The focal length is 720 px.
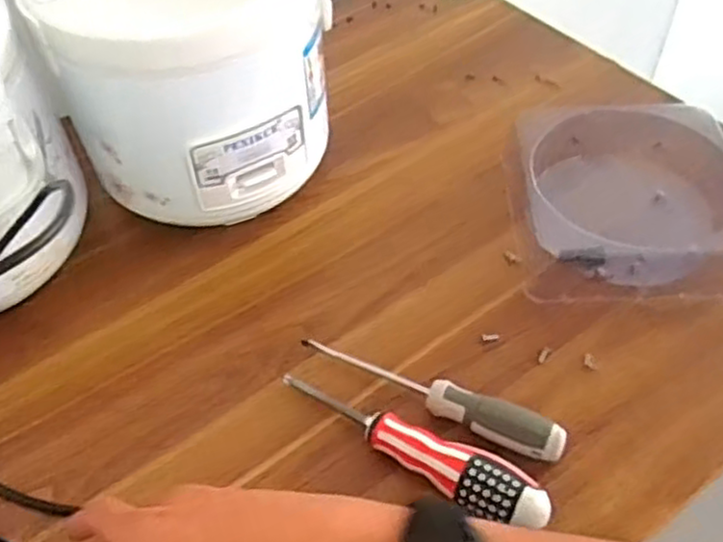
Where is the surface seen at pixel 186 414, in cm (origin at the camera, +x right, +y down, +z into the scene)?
(-12.2, 10.0, 49.4)

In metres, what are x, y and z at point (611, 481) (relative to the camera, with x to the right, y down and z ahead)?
(0.156, 0.132, 0.461)

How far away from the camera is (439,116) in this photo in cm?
69.4

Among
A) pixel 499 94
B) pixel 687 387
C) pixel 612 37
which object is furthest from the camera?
pixel 612 37

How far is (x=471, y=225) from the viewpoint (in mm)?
598

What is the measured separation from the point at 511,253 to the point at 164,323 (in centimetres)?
27.6

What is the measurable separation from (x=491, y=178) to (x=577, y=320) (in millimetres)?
154

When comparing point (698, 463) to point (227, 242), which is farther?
point (227, 242)

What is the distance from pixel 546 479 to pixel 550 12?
4.932 ft

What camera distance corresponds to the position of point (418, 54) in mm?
765

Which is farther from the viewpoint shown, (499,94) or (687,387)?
(499,94)

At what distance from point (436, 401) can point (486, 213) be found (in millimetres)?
195

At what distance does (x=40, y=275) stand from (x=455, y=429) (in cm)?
32.8

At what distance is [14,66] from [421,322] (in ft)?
1.082

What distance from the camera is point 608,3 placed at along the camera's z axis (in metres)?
1.593

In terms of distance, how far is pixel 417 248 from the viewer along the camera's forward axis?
0.583 m

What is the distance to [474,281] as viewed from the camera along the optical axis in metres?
0.560

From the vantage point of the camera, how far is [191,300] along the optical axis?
1.819 feet

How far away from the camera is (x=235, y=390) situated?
0.505m

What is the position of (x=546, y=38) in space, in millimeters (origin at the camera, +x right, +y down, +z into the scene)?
(197, -249, 773)

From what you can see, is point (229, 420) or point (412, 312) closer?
point (229, 420)

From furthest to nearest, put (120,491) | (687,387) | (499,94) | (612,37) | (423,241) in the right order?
(612,37)
(499,94)
(423,241)
(687,387)
(120,491)

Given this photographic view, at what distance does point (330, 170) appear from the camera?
2.084 feet
